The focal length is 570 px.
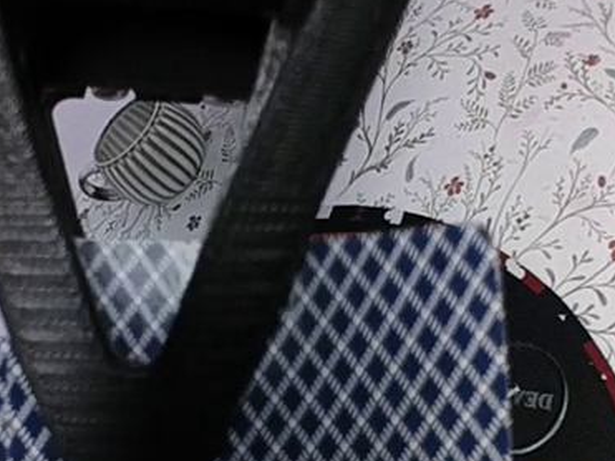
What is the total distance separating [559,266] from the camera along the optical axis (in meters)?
0.306

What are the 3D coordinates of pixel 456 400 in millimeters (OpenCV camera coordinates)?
(16, 18, 58)

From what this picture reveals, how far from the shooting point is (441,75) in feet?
1.417

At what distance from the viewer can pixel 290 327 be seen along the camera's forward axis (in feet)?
0.200

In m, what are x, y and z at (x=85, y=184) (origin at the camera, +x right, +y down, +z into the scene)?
(-0.221, -0.047, 0.534)

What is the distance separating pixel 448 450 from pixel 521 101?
1.206ft

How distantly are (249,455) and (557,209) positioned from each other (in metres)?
0.312

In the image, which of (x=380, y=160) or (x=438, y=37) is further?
(x=438, y=37)

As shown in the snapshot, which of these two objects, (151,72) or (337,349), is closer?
(337,349)

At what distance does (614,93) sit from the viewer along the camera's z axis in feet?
1.119

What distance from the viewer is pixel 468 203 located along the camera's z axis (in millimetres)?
360

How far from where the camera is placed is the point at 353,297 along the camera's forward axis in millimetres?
62

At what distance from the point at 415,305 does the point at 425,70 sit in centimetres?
41.8

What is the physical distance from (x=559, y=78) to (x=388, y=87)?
0.143 m

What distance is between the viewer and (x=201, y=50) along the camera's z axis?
83 mm

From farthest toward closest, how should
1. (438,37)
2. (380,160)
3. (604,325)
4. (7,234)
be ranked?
(438,37) > (380,160) > (604,325) > (7,234)

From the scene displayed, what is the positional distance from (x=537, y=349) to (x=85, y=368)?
27.7 cm

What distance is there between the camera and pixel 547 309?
29.4cm

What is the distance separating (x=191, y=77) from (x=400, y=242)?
4.5cm

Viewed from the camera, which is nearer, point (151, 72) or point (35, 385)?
point (35, 385)

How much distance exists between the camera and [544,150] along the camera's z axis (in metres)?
0.349

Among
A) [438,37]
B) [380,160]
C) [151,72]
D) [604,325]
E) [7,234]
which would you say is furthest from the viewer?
[438,37]

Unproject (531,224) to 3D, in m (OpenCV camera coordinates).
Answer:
(0.137, -0.005, 0.328)
